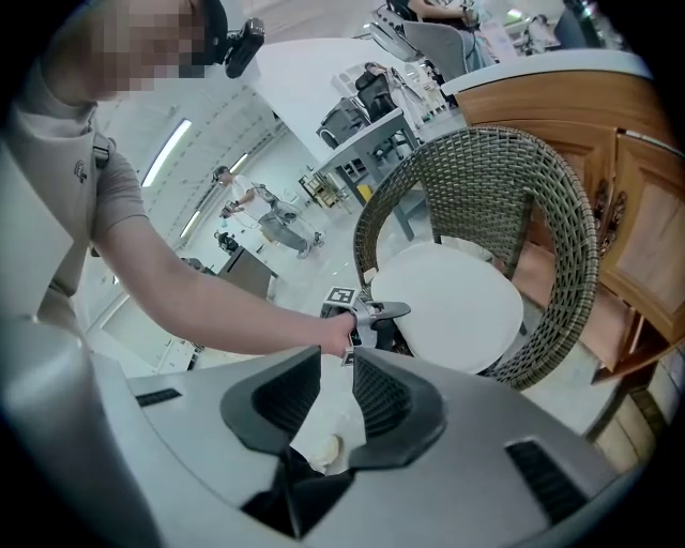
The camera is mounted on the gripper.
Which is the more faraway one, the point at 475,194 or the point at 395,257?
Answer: the point at 395,257
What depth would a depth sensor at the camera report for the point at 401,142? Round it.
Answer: 1.6m
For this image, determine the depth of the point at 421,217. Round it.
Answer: 1.2m
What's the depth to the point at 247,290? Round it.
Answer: 1.7m
